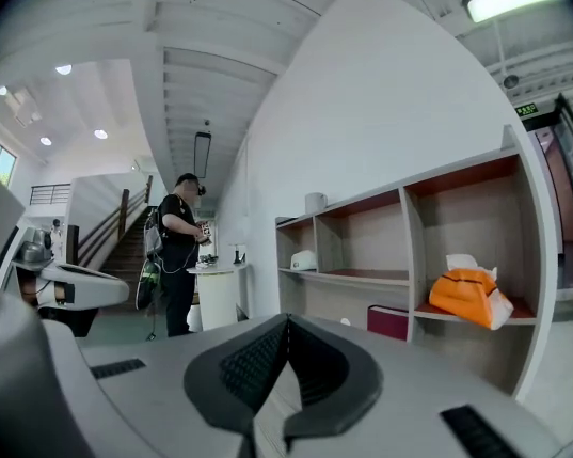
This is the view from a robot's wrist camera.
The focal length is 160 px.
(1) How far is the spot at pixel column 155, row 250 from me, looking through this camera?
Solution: approximately 104.1 cm
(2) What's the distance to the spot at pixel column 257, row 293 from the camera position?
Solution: approximately 145.9 cm
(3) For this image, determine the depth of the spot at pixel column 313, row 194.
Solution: approximately 63.4 cm
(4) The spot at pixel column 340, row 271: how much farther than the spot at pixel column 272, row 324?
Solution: approximately 43.0 cm
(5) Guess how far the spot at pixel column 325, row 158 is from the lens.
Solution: approximately 70.9 cm
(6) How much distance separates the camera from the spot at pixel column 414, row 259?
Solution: approximately 28.1 cm
